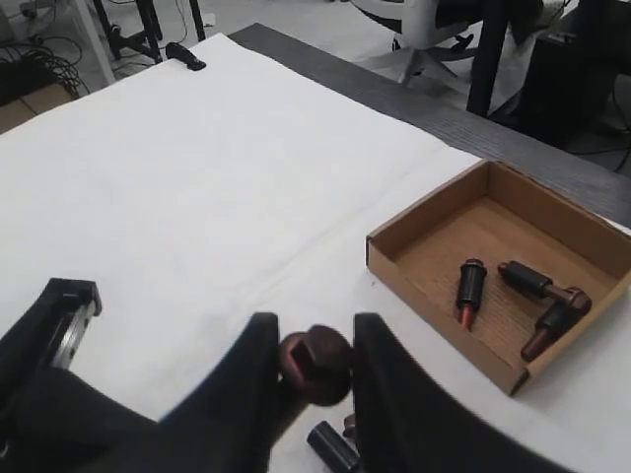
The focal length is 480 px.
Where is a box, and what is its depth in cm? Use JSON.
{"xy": [434, 284], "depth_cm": 40.0}
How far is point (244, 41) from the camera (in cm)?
72.6
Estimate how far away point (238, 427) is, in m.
0.07
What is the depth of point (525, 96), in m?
1.54
